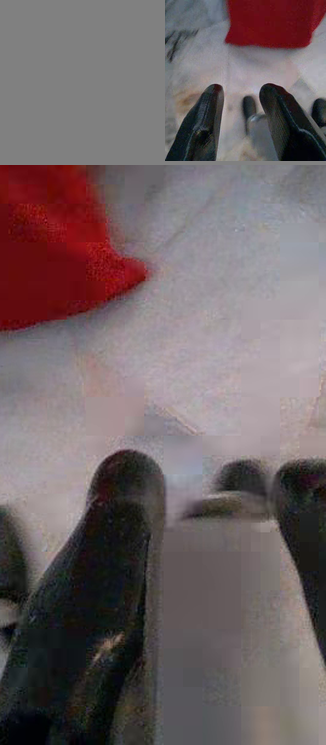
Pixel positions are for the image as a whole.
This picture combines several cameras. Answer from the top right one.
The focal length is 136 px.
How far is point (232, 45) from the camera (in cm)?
64.3
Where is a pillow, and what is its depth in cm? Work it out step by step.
Position in the image: (275, 21)
Endpoints: (230, 24), (319, 24)
Size in pixels = 319 - 230 = 89 px
Physical size ≈ 32.2 cm
Depth = focal length × physical size / size in pixels = 136 × 32.2 / 89 = 49.2 cm
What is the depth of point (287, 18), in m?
0.456
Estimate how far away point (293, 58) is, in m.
0.634
